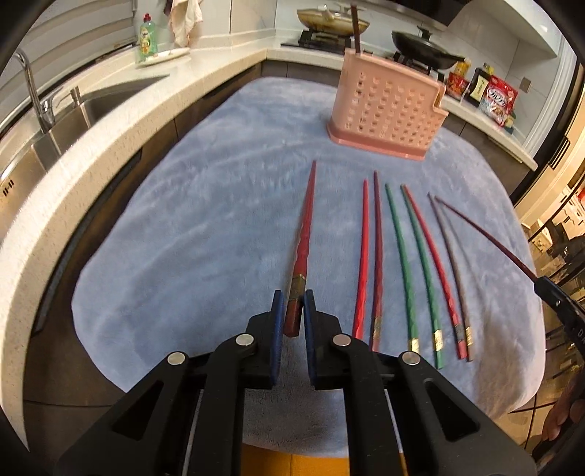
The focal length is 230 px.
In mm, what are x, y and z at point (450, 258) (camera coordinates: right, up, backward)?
(198, -26, -232)

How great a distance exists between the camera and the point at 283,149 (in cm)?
29.5

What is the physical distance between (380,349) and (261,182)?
0.699ft

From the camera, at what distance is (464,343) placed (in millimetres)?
172

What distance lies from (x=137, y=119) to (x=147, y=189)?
0.11 metres

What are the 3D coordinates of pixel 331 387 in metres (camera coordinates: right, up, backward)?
(0.012, -0.049, -0.061)

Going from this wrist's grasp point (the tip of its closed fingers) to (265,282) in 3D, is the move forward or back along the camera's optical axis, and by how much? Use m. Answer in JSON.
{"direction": "forward", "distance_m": 0.060}

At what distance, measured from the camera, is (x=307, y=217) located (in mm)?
233

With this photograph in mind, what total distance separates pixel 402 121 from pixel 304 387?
36.0 cm

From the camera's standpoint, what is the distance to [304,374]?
15.2cm

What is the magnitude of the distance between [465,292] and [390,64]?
30.3 centimetres

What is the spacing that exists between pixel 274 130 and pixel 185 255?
23.7 centimetres

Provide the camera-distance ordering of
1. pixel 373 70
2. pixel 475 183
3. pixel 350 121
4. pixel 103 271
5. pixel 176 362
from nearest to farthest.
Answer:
pixel 176 362 → pixel 103 271 → pixel 373 70 → pixel 350 121 → pixel 475 183

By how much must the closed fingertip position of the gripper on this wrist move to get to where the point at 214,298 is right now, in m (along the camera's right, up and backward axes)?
(-0.066, -0.016, -0.046)

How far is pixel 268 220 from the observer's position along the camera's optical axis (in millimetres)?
226

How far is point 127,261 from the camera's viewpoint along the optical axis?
175mm

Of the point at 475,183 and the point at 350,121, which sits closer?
the point at 350,121

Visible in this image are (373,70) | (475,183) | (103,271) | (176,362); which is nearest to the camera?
(176,362)

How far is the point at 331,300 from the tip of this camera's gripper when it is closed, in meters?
0.07

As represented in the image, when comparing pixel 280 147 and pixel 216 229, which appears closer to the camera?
pixel 216 229

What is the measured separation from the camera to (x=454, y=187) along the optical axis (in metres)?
0.32

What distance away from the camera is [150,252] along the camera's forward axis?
0.19 metres

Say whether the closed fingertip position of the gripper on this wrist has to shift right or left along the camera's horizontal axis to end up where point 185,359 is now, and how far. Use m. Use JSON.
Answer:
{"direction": "left", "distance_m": 0.034}

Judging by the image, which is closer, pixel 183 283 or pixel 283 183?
pixel 183 283

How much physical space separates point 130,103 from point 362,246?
1.419ft

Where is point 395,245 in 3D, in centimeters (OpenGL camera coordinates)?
(11.3, -0.8, -23.1)

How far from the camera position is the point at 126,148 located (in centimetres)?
22.2
